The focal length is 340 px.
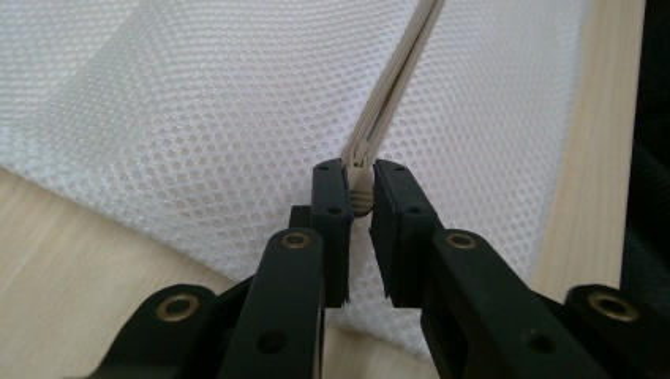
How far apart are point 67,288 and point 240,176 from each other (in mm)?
67

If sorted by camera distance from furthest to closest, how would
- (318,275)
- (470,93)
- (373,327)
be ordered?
(470,93), (373,327), (318,275)

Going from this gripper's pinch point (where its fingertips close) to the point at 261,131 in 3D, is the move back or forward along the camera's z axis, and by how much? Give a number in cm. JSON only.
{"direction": "forward", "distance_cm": 2.4}

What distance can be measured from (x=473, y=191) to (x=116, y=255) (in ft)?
0.447

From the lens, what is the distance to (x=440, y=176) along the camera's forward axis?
14.1 centimetres

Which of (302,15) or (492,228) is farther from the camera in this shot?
(302,15)

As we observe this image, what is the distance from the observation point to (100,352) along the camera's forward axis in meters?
0.107

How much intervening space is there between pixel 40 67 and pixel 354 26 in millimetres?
133

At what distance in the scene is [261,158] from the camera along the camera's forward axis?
0.433 feet

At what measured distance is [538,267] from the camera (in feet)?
0.432

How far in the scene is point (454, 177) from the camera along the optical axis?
14.2 cm

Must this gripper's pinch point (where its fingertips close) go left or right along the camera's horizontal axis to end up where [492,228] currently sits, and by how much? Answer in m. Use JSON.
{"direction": "right", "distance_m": 0.052}

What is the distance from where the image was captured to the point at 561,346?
4.7cm

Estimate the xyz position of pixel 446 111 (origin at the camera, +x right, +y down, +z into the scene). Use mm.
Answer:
(50, -34, 152)

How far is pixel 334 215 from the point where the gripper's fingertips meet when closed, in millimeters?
35

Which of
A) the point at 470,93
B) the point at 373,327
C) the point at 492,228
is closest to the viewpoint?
the point at 373,327

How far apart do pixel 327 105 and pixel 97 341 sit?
11.8cm

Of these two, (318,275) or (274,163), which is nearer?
(318,275)

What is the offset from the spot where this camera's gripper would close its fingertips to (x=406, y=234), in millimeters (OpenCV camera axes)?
(6, 4, -34)

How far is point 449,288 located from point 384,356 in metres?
0.067

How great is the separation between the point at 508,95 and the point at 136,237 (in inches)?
6.65

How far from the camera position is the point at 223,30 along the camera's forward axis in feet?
0.495

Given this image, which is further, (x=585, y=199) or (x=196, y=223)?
(x=585, y=199)

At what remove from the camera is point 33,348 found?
10.4 cm

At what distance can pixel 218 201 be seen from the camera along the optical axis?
0.409 ft

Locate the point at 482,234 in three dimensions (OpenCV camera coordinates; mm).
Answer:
(59, 18, 134)

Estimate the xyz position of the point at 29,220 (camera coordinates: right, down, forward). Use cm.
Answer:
(-10.4, 1.1, 11.6)
